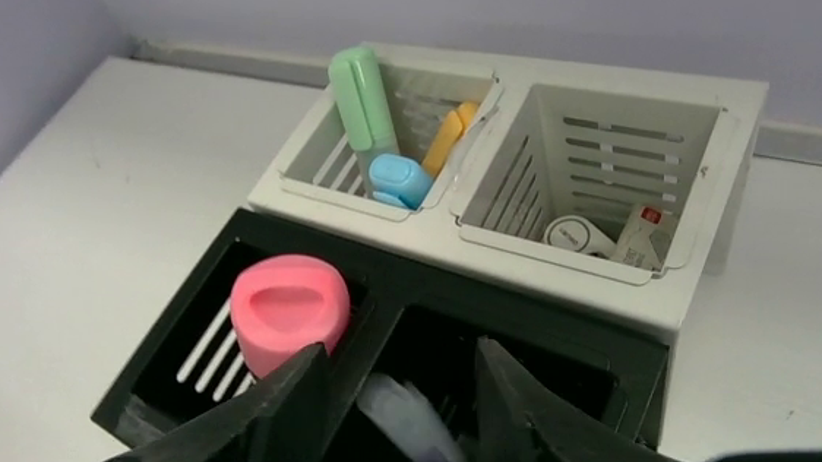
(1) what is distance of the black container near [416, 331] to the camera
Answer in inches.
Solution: Roughly 8.3 inches
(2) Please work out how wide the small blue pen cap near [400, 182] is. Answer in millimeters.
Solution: Roughly 25 millimeters
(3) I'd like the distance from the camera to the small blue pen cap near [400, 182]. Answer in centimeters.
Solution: Roughly 22.2 centimeters
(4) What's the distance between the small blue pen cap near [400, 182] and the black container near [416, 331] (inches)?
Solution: Roughly 2.3 inches
